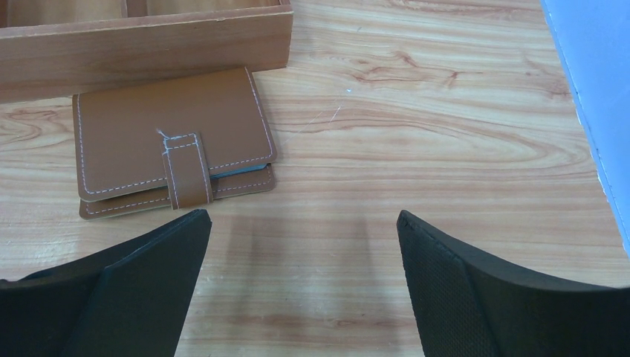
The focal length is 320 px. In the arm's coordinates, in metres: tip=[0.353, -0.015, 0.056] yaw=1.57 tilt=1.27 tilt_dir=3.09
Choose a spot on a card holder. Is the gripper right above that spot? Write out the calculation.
Card holder: pixel (176, 145)
Spot straight below the gripper: (292, 237)
Error right in the image ≈ -0.067 m
Error up in the image ≈ 0.044 m
Image right, in the arm's axes = (cos(yaw), sin(yaw)) = (cos(1.57), sin(1.57)) = (0.001, 1.000)
Image up, in the arm's axes = (-sin(yaw), cos(yaw)) = (-1.000, 0.001)
Move = error right × image right + error up × image up = -0.067 × (0.001, 1.000) + 0.044 × (-1.000, 0.001) = (-0.044, -0.067) m
Goal = tip + move = (0.353, -0.015) + (-0.044, -0.067) = (0.309, -0.082) m
Length of the move = √((-0.044)² + (-0.067)²) = 0.080 m
Lined up (within 0.02 m)? 0.080 ≥ 0.02, so no
